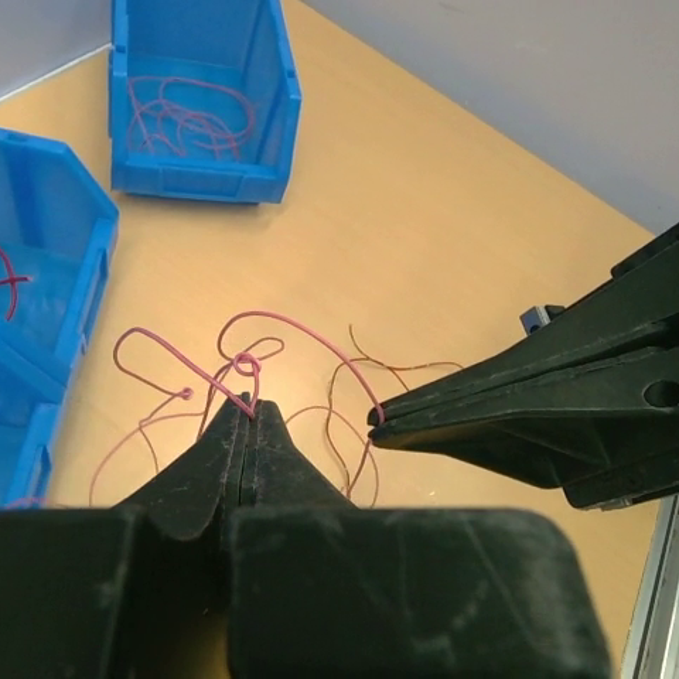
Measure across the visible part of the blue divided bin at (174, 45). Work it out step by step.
True span ≈ 15.1 cm
Edges: (111, 101), (300, 101)
Span in pixels = 300 − 111 = 189 px
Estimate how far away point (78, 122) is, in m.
0.535
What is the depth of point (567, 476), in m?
0.193
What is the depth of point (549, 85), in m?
0.659
